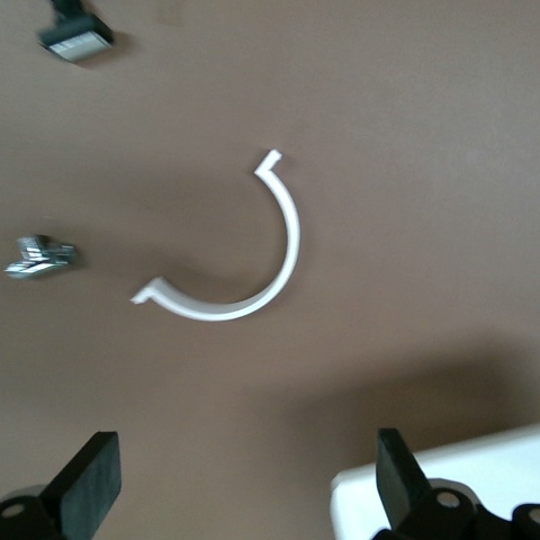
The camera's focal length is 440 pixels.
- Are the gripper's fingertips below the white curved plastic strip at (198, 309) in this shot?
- Yes.
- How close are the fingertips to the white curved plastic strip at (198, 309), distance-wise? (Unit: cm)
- About 27.1 centimetres from the white curved plastic strip at (198, 309).
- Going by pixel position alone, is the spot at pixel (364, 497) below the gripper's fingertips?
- Yes.
